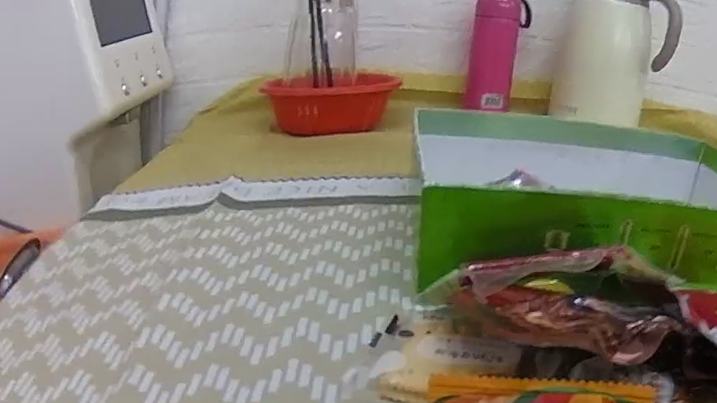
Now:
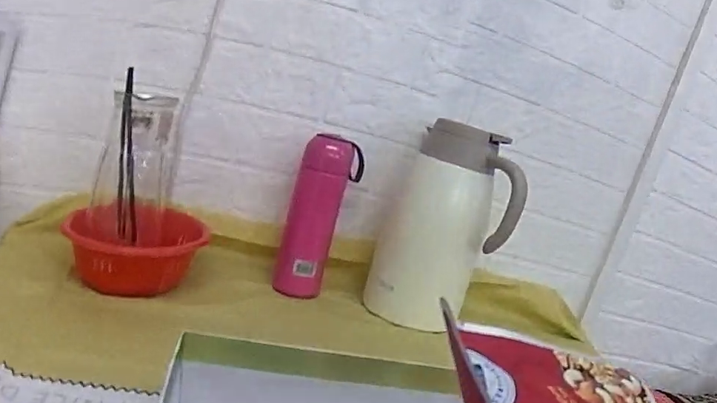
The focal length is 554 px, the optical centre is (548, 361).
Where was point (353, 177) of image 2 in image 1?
[523, 24]
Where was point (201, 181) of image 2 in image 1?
[381, 46]
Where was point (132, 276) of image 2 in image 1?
[338, 115]
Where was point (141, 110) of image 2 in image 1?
out of view
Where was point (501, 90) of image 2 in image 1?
out of view
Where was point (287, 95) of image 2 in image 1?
out of view
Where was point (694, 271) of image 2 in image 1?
out of view
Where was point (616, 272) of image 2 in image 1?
out of view
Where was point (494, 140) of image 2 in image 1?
out of view
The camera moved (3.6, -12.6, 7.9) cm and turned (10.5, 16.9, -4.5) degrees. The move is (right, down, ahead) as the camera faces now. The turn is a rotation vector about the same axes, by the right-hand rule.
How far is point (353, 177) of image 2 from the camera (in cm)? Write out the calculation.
In image 1: (523, 24)
Lens distortion: too large to triangulate
Depth by eye: about 65.0 cm
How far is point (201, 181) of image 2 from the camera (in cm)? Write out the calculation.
In image 1: (381, 46)
Lens distortion: too large to triangulate
Depth by eye: about 57.7 cm
